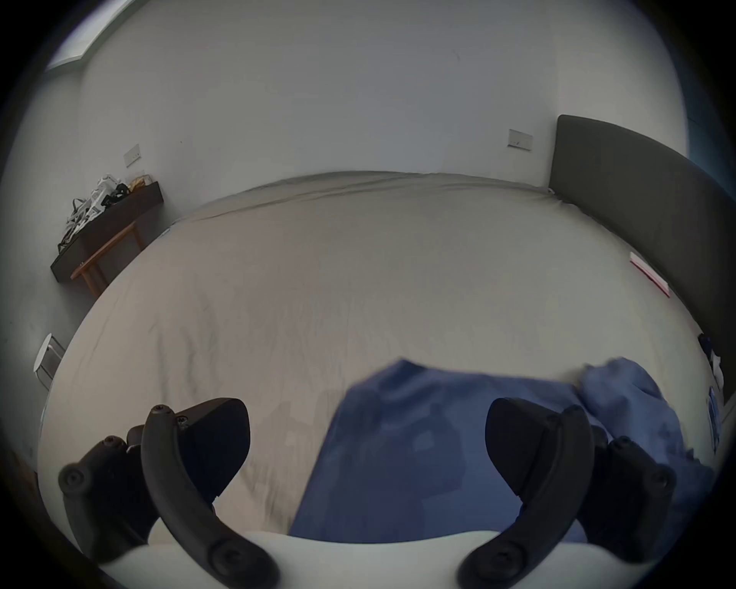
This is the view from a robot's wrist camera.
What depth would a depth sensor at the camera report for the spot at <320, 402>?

17.2 centimetres

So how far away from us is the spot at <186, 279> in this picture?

33.5 centimetres

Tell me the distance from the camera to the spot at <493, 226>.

43.7 centimetres

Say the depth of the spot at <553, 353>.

18.5 centimetres

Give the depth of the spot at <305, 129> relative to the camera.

74.5 centimetres

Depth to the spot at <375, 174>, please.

84.2 centimetres

